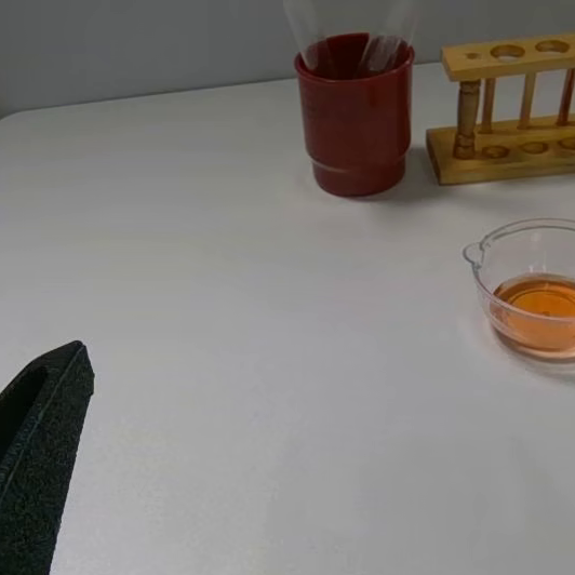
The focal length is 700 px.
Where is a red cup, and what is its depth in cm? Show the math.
Position in the image: (353, 106)
Endpoints: (303, 114), (409, 114)
Span in the image = 409 - 303 = 106 px
Actual span ~ 7.3 cm
Depth = focal length * actual span / span in the image = 700 * 7.3 / 106 = 48.2 cm
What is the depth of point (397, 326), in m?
0.411
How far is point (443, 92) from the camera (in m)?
0.620
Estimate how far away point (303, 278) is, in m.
0.451
